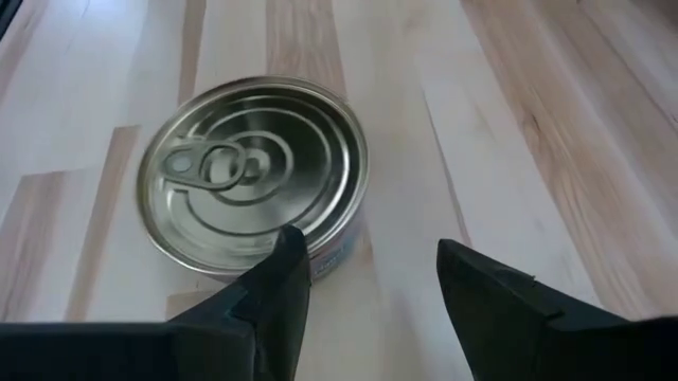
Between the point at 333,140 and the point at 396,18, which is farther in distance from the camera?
the point at 396,18

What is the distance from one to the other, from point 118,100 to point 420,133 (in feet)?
0.524

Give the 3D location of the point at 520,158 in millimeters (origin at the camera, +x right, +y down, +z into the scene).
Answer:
(82, -17, 160)

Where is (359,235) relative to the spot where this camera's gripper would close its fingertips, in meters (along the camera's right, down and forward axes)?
(-0.005, -0.001, 0.036)

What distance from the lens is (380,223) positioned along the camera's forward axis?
5.80 inches

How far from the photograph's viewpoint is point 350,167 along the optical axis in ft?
0.414

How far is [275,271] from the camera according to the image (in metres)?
0.080

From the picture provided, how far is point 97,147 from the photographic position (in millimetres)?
168

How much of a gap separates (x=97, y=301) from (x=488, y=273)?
146mm

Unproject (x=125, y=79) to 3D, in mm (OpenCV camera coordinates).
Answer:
(-122, -63, 188)

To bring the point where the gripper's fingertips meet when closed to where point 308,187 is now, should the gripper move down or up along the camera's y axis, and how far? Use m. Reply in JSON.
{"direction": "up", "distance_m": 0.021}

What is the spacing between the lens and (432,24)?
7.94 inches

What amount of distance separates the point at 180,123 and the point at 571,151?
17.5cm

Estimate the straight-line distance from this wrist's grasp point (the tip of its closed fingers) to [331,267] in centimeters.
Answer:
3.6

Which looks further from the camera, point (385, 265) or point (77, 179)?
point (77, 179)

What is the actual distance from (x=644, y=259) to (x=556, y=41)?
4.99 inches

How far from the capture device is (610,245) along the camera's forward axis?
5.54 inches

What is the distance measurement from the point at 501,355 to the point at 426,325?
0.193 ft

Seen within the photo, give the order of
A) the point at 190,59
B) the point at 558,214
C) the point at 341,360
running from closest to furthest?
1. the point at 341,360
2. the point at 558,214
3. the point at 190,59

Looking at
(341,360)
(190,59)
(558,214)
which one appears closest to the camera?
(341,360)

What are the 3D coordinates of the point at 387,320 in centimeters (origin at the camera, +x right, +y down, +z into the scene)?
(1.6, 4.8, 13.0)

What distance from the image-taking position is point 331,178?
0.125 m

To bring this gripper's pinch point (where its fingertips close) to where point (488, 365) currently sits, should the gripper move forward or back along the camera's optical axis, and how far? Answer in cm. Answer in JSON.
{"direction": "back", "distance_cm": 3.2}

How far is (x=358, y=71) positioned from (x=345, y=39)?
26mm

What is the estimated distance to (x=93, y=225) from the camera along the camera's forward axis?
15.0 centimetres

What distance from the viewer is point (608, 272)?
13.6cm

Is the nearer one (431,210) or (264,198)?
(264,198)
